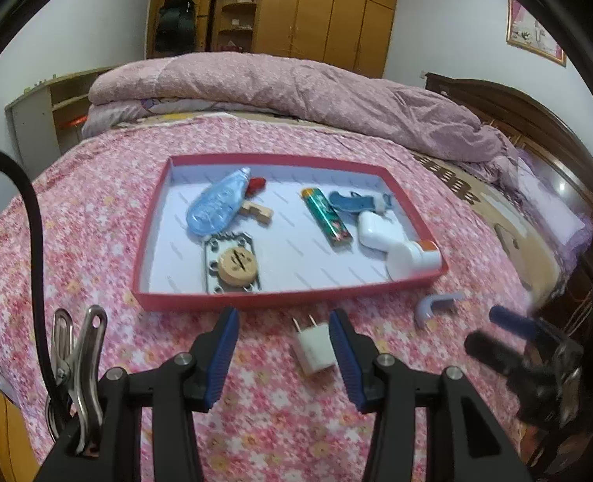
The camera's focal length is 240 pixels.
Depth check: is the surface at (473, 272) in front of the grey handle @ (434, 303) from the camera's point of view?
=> No
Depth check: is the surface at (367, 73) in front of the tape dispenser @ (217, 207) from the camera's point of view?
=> No
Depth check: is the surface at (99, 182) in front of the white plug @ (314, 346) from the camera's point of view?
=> No
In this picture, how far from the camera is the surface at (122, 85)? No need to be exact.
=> Approximately 0.49 m.
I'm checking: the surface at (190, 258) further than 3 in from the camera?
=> Yes
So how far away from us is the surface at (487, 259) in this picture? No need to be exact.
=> The depth is 0.28 m.
